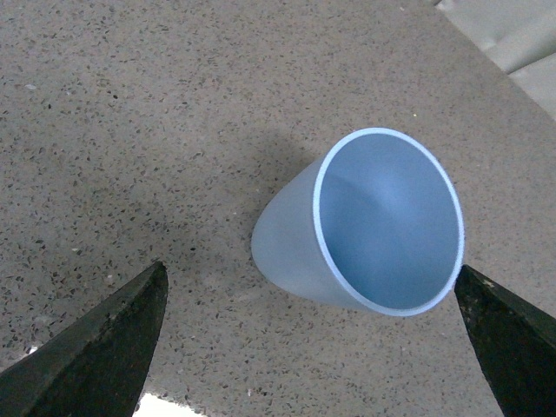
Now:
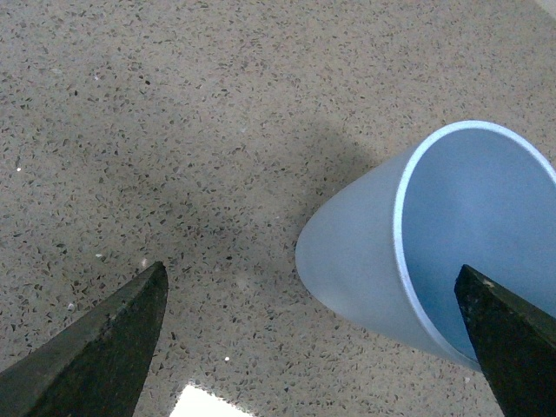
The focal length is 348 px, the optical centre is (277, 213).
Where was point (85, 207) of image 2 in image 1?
[61, 207]
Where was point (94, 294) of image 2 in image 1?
[72, 284]
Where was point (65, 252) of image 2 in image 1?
[44, 247]
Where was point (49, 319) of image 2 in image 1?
[31, 307]
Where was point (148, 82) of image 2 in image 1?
[115, 97]
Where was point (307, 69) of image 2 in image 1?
[258, 84]
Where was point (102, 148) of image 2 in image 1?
[76, 154]
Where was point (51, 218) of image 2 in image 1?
[30, 217]
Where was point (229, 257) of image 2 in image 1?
[193, 248]
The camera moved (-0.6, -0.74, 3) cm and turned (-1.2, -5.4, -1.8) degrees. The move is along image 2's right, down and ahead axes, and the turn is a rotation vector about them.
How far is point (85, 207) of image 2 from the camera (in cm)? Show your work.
Match in image 1: (61, 207)
Lens distortion: small
Without the rotation = (61, 207) rotated by (1.2, 5.4, 1.8) degrees = (104, 194)
Shift in x = 104 − 85 = 19 px
Pixels from centre = 104 − 277 = -173 px
Depth = (focal length × move right − pixels from centre × move ahead) / shift = (348 × (-0.6) − (-173) × 3) / 19 = (-208.8 − (-519)) / 19 = 310.2 / 19 = 16.3 cm
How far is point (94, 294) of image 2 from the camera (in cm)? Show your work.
Match in image 1: (72, 284)
Lens distortion: small
Without the rotation = (72, 284) rotated by (1.2, 5.4, 1.8) degrees = (113, 268)
Shift in y = 268 − 294 = -26 px
Pixels from centre = 268 − 213 = 55 px
Depth = (focal length × move down − pixels from centre × move ahead) / shift = (348 × (-0.74) − 55 × 3) / (-26) = (-257.52 − 165) / (-26) = -422.52 / (-26) = 16.3 cm
